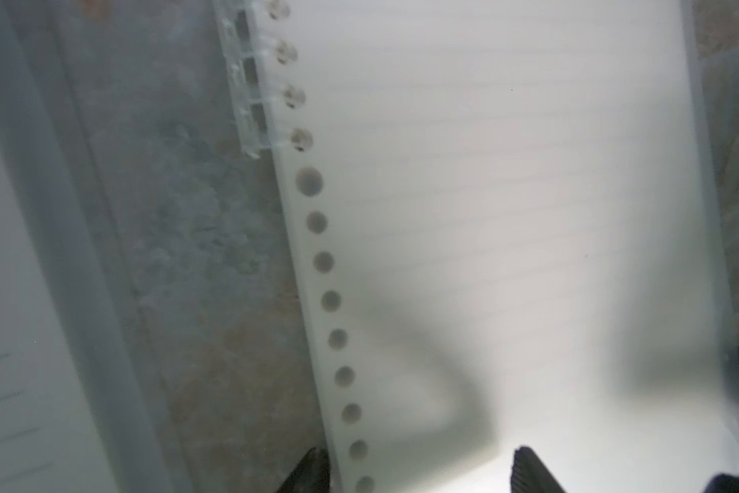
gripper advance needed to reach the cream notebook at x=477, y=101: 5.2 centimeters.
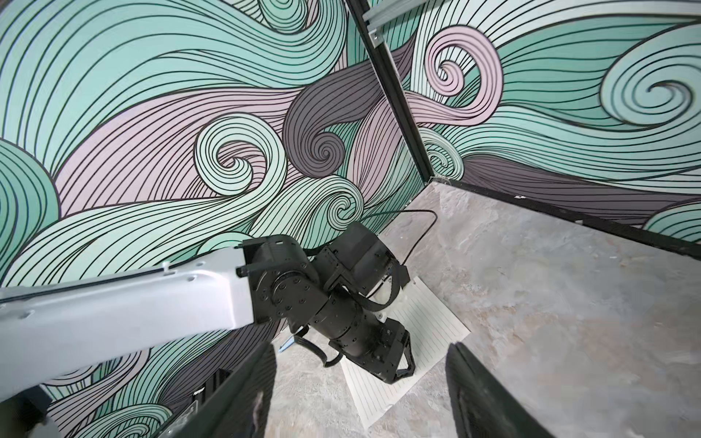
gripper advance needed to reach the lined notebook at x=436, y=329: 23.0 centimeters.
